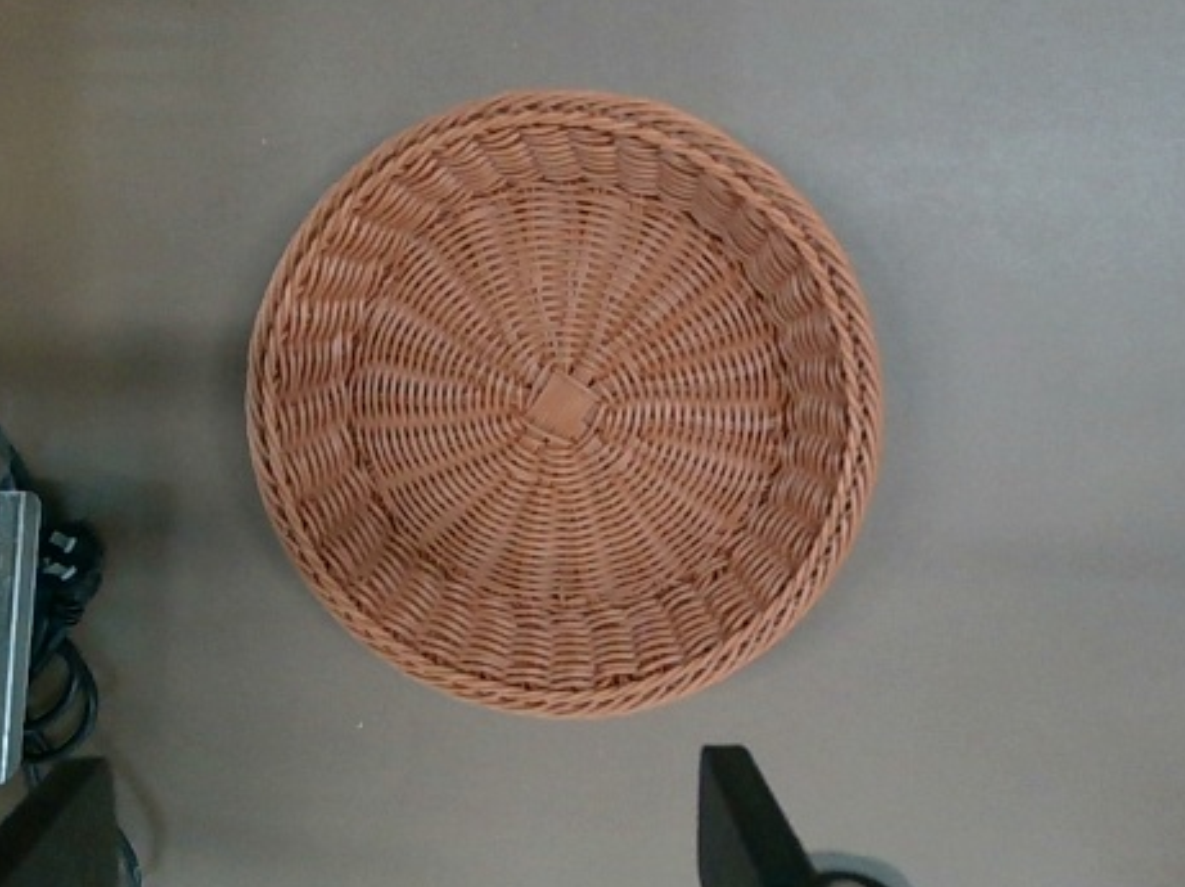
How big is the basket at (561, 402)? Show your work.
Real span ≈ 29.3 cm
Edges: (312, 213), (818, 593)
Span in the image = √((818 - 312)² + (593 - 213)²) = 633 px
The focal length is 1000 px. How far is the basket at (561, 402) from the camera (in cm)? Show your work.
Distance = focal length · real span / span in the image = 1000 · 29.3 / 633 = 46.3 cm
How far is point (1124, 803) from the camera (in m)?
0.530
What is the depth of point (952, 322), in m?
0.492
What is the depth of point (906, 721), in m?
0.532
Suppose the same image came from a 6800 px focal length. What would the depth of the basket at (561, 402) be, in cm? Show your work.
Distance = focal length · real span / span in the image = 6800 · 29.3 / 633 = 314.8 cm
